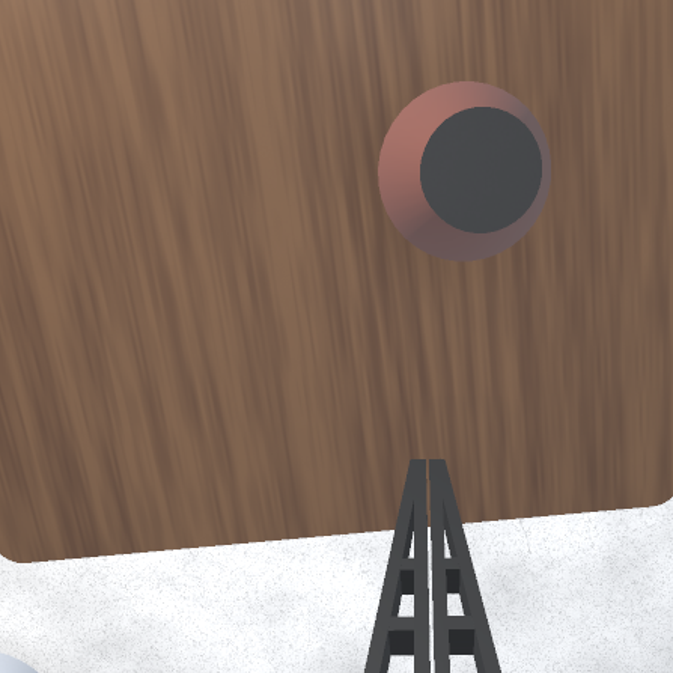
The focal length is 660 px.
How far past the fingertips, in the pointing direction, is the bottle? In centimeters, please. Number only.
6.0
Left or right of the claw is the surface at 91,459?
left
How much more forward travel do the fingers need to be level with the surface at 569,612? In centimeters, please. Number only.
12.2
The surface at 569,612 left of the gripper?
No
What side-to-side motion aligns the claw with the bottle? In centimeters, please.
0.9 right
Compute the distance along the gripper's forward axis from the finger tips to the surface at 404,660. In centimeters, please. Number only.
10.8
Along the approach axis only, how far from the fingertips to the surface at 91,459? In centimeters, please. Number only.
15.8
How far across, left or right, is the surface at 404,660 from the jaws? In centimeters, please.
0.8 left
